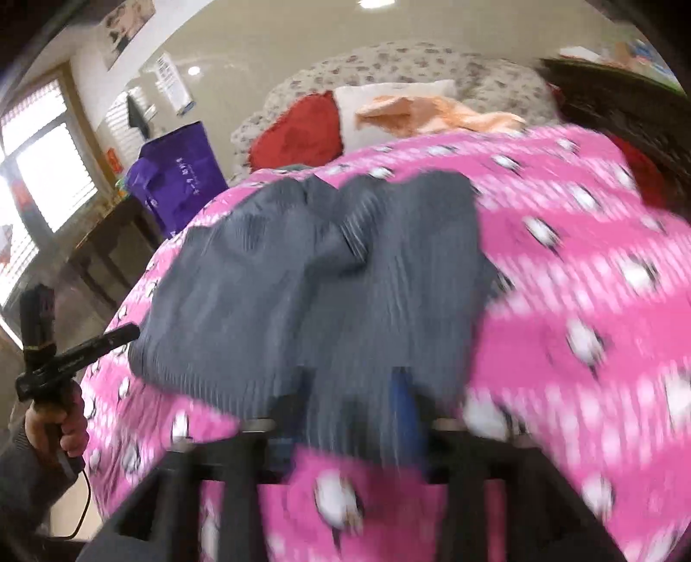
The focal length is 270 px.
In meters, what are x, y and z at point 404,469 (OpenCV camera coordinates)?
(0.038, 0.110, 0.152)

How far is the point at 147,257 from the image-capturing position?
2149 millimetres

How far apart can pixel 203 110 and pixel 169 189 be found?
95.5cm

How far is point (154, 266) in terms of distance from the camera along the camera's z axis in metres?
0.49

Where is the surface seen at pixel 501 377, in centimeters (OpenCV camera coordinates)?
(11.7, 5.4, 17.5)

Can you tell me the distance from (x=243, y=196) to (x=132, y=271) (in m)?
2.42

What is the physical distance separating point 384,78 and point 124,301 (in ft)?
3.38

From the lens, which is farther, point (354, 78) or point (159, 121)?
point (159, 121)

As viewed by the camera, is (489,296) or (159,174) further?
(159,174)

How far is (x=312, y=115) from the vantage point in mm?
744

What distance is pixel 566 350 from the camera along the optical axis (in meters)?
0.16

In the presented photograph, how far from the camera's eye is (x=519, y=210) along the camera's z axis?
245 mm

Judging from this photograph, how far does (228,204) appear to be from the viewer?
45.5 cm

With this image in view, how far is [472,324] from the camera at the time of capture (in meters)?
0.20

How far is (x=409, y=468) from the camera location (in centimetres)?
15.2

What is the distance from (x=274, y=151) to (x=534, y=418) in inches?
39.36
